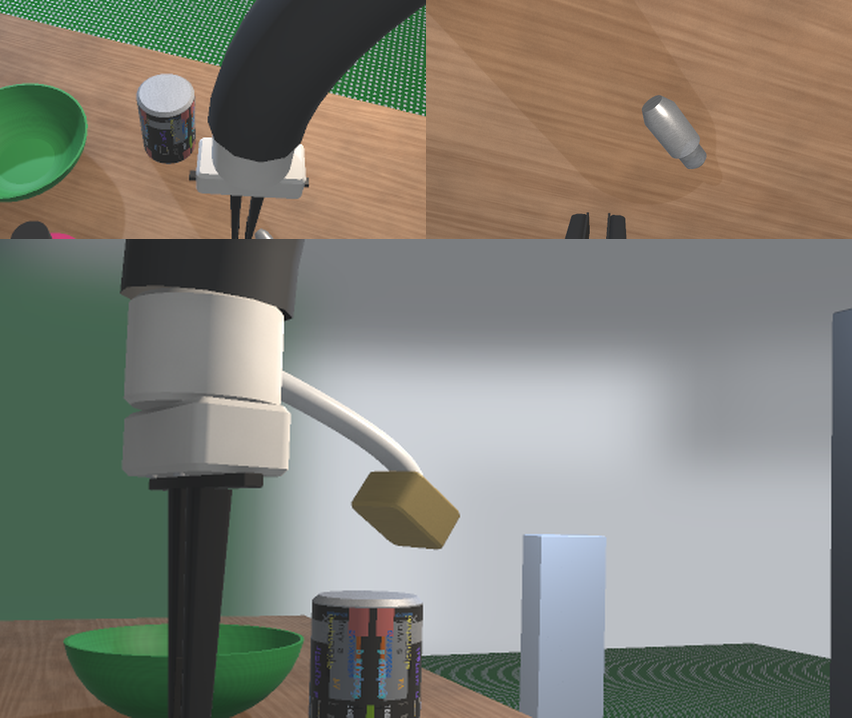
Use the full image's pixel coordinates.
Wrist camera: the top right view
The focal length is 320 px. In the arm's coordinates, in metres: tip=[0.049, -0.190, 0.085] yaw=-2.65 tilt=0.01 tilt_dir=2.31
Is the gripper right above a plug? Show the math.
Plug: at (673, 131)
Going straight down, the gripper lands at: (606, 143)
Error right in the image ≈ 0.034 m
Error up in the image ≈ 0.021 m
Image right, in the arm's axes = (cos(yaw), sin(yaw)) = (cos(-2.65), sin(-2.65)) = (-0.882, -0.472)
Image up, in the arm's axes = (-sin(yaw), cos(yaw)) = (0.472, -0.882)
Move = error right · image right + error up · image up = 0.034 · (-0.882, -0.472) + 0.021 · (0.472, -0.882) = (-0.020, -0.035) m
Target = tip + move = (0.049, -0.190) + (-0.020, -0.035) = (0.029, -0.225) m
Length of the move = √((-0.020)² + (-0.035)²) = 0.040 m
Lined up (within 0.02 m)? 0.040 ≥ 0.02, so no
